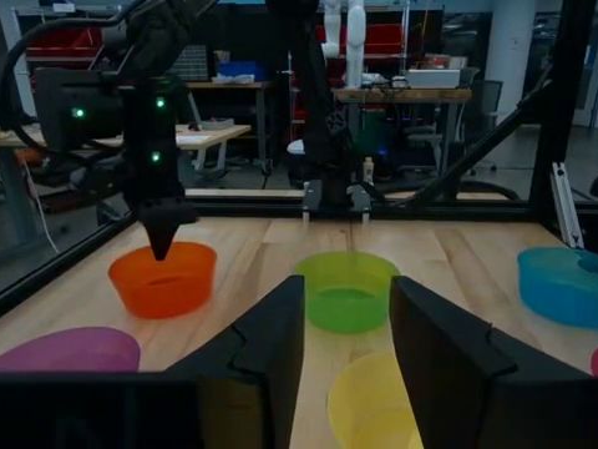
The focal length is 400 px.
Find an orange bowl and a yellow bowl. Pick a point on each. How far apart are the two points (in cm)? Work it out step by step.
Orange bowl: pixel (163, 287), depth ~ 43.5 cm
Yellow bowl: pixel (371, 418), depth ~ 30.9 cm
Difference across the image ~ 22.4 cm
Depth difference = 43.5 - 30.9 = 12.6 cm
Total distance = sqrt(difference across the image**2 + depth difference**2) = sqrt(22.4**2 + 12.6**2) = 25.7 cm
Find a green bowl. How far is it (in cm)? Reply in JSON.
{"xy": [346, 276], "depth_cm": 49.6}
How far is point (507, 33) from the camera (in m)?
4.23
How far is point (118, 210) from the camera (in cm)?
70.7
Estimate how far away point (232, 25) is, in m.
3.68
